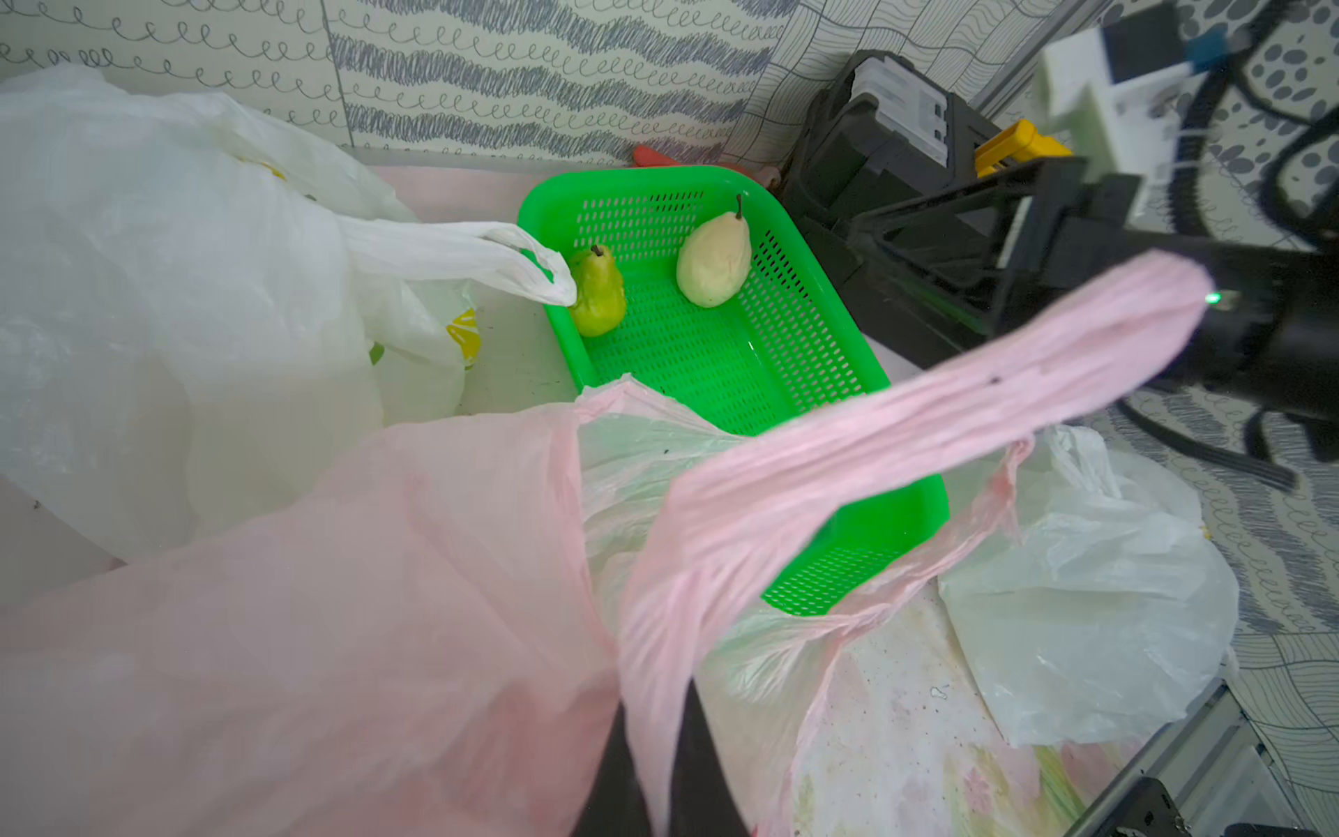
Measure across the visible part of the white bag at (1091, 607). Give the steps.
Actual span ≈ 25.2 cm
Edge pixels: (1001, 732), (1183, 481)
Span in the image = √((1183 − 1001)² + (732 − 481)²) = 310 px
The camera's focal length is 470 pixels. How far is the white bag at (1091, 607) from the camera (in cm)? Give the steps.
Distance from the camera = focal length × actual span / span in the image = 470 × 25.2 / 310 = 38.2 cm
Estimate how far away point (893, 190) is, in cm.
43.3
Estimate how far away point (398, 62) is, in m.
0.399
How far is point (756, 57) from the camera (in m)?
0.504
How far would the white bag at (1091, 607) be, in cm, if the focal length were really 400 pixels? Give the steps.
Distance from the camera = focal length × actual span / span in the image = 400 × 25.2 / 310 = 32.5 cm
